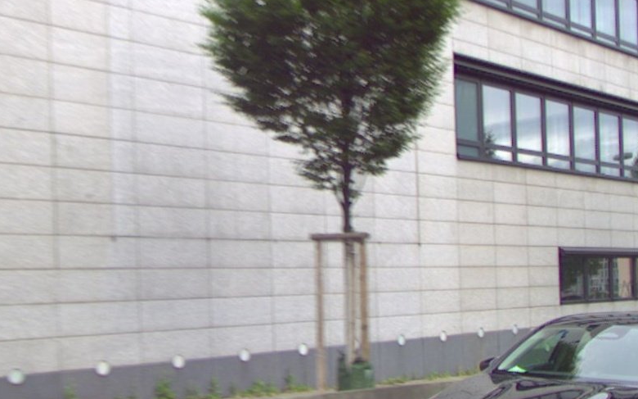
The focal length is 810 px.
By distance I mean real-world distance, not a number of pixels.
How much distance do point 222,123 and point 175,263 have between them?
262 cm

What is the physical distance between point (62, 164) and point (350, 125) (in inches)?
185

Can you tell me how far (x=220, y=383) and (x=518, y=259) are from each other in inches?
391

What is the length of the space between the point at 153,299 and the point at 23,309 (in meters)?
2.32

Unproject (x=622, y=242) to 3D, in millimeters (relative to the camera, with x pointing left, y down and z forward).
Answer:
(-8495, 1261, 25265)

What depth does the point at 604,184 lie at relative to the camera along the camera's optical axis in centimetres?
2460

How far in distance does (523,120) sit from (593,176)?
140 inches

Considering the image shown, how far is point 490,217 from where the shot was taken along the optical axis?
66.8ft

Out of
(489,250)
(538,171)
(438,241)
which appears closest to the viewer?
(438,241)

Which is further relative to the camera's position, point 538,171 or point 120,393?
point 538,171

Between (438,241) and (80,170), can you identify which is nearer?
(80,170)

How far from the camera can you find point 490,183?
20505 mm

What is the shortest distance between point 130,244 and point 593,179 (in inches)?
611

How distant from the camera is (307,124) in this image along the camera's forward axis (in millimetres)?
10563

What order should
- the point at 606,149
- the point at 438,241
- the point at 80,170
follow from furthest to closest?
the point at 606,149
the point at 438,241
the point at 80,170

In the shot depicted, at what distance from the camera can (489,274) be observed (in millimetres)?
20129

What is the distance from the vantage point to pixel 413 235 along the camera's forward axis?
1815 centimetres

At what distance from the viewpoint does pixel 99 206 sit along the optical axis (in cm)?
1233

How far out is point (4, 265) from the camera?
36.2 ft

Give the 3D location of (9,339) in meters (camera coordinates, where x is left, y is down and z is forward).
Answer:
(4.40, 1.89, 10.96)

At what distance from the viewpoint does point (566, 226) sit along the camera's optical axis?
22961 millimetres

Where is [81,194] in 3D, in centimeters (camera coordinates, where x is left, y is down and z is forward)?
(361, -10, 1210)

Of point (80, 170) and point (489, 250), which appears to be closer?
point (80, 170)
